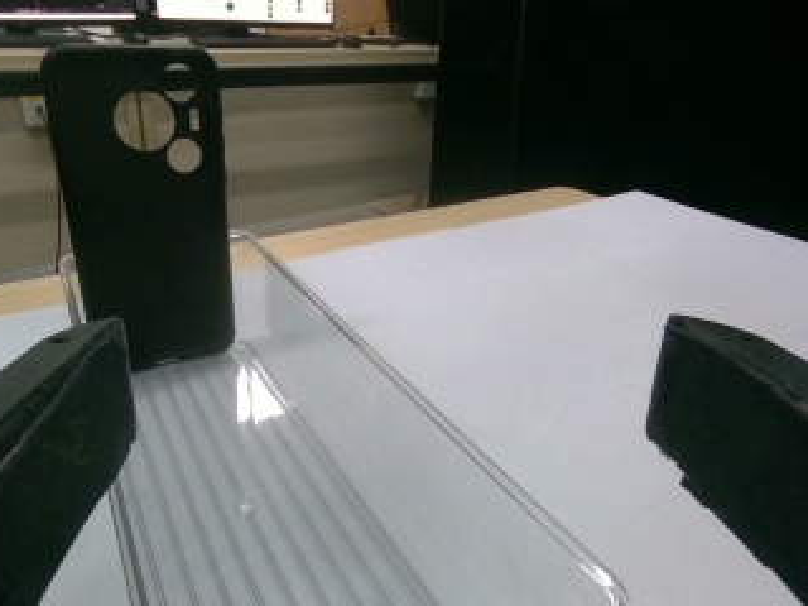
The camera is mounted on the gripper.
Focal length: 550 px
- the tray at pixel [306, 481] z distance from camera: 247 millimetres
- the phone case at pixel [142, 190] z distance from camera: 273 millimetres
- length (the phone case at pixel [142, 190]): 166 millimetres
